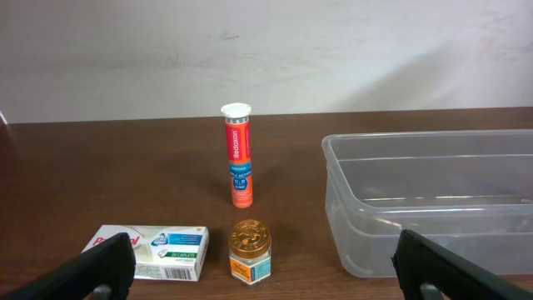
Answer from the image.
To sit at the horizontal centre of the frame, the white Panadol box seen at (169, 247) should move right.
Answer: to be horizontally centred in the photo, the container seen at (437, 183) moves left.
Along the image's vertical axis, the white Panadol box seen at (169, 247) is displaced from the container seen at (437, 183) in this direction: down.
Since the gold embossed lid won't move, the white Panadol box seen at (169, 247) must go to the right in the image to meet it.
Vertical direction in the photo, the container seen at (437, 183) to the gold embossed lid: down.
